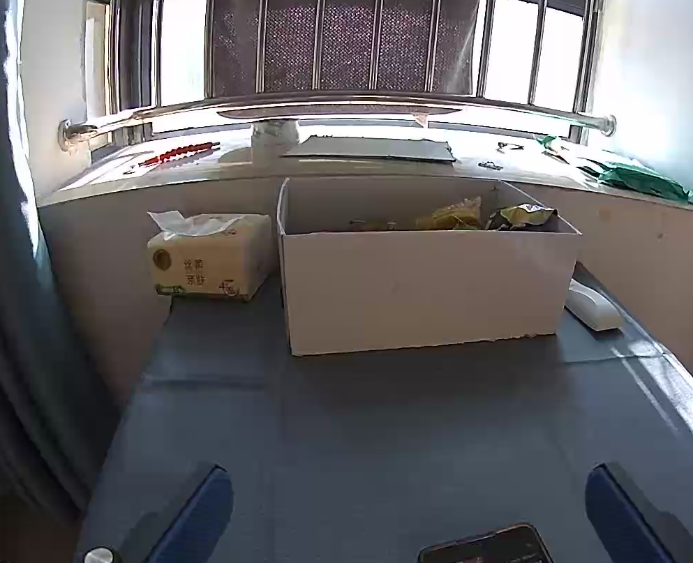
| est. distance the snacks at (x=458, y=215) to the white box at (x=427, y=284) (centimeters) | 16.4 |
| the tissue pack at (x=210, y=263) range from camera (centimeters) | 47.6 |
| depth order the table at (x=391, y=444) vs the white box at (x=427, y=284) - farther | white box |
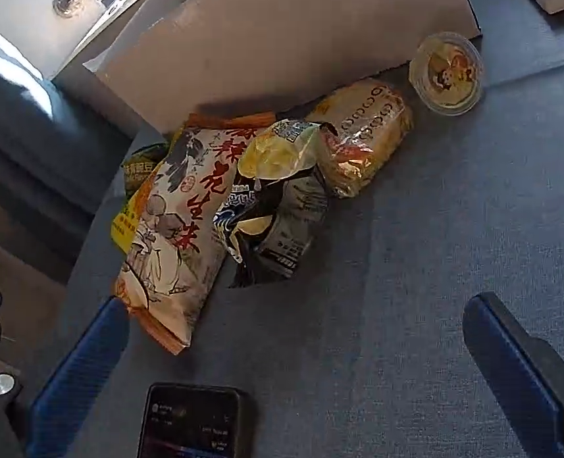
| est. distance the orange-yellow pack at (x=362, y=135) to the small jelly cup at (x=448, y=72) (centimeters) | 6.1 |
| the small jelly cup at (x=448, y=72) range from camera (centimeters) | 19.7 |
| depth order the surface at (x=497, y=241) vs the orange-yellow pack at (x=362, y=135) - farther | orange-yellow pack at (x=362, y=135) |
